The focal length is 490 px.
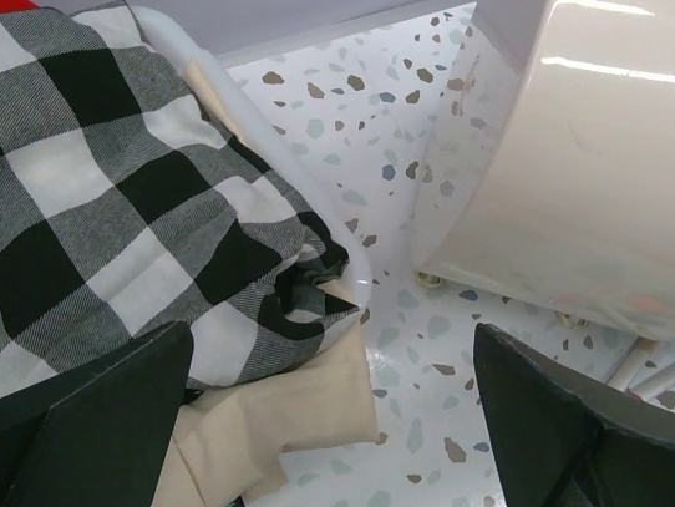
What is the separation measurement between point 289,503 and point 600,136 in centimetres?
29.0

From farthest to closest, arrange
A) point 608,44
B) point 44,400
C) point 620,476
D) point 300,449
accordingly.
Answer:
point 300,449 → point 608,44 → point 44,400 → point 620,476

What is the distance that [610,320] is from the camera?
29.3cm

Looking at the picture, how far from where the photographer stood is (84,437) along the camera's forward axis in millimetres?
91

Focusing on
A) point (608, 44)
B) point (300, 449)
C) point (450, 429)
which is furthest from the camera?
point (450, 429)

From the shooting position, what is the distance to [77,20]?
29.4 centimetres

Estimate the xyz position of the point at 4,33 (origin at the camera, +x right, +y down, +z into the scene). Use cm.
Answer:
(-17.8, -11.8, 26.5)

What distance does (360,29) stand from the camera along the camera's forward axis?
19.31 inches

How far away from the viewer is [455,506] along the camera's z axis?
336 millimetres

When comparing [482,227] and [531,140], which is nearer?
[531,140]

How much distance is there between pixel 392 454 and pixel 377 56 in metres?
0.360

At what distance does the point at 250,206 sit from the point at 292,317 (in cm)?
6.4

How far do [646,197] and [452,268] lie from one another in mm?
113

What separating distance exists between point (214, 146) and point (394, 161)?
182mm

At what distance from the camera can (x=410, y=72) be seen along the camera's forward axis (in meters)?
0.472

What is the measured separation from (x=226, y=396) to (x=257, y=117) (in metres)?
0.172

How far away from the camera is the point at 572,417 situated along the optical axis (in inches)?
3.19

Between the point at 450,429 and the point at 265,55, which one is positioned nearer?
the point at 450,429

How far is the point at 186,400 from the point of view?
24.1cm

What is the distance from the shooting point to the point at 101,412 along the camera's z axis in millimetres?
97

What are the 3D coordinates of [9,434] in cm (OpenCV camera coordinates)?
(-4.8, 2.6, 7.2)

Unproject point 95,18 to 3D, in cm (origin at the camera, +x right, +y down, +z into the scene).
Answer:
(-14.8, -14.4, 30.0)

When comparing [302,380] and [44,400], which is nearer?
[44,400]
